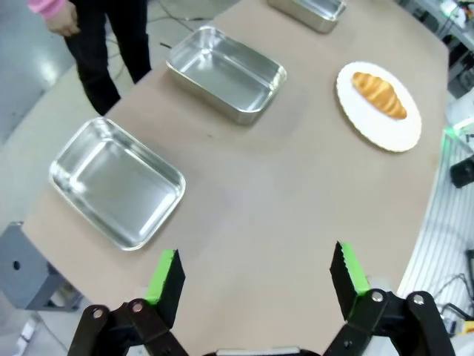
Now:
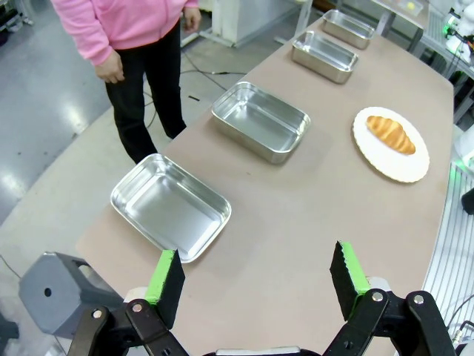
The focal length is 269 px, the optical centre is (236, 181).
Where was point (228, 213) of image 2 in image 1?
[183, 187]
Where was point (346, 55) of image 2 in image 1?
[332, 2]
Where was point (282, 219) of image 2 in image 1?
[249, 192]
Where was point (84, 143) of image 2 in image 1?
[51, 100]
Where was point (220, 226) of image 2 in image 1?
[174, 201]
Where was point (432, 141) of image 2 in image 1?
[425, 106]
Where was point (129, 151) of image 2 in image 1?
[96, 105]
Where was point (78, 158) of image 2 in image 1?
[45, 116]
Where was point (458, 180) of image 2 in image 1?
[447, 149]
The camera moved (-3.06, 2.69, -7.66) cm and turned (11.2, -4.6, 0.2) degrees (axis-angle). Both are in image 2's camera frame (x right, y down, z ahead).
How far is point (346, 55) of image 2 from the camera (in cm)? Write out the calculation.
Match in image 1: (332, 2)
Lens distortion: too large to triangulate
Depth ≈ 68.9 cm
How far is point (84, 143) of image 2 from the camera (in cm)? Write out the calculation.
Match in image 1: (51, 100)
Lens distortion: too large to triangulate
Depth ≈ 159.4 cm
